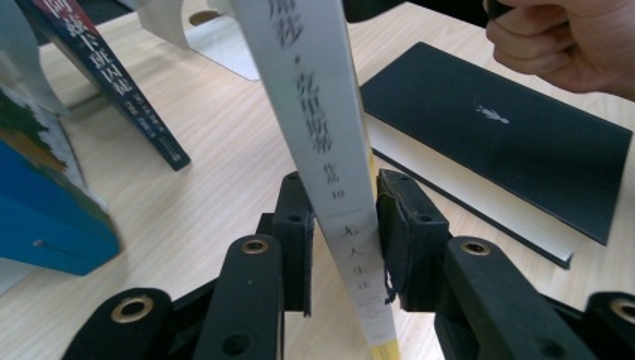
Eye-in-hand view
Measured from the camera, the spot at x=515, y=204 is 9.3 in away.
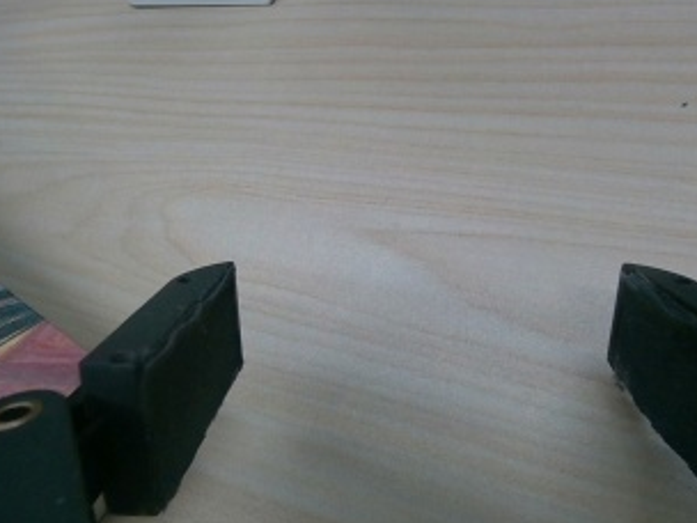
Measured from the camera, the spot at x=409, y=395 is 4.3 in away.
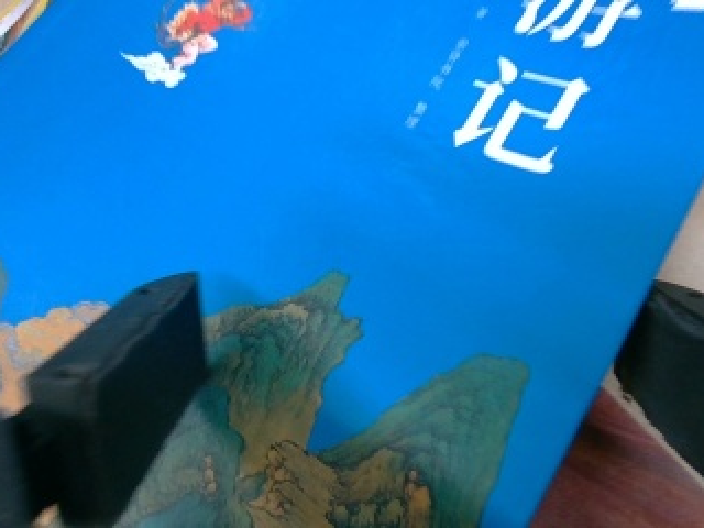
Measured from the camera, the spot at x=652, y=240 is 3.0 in away.
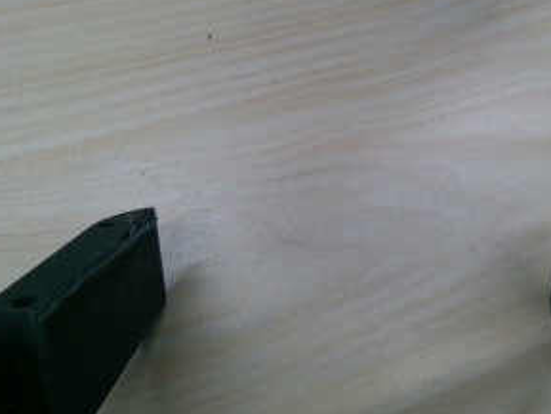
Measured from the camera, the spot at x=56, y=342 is 2.4 in away.
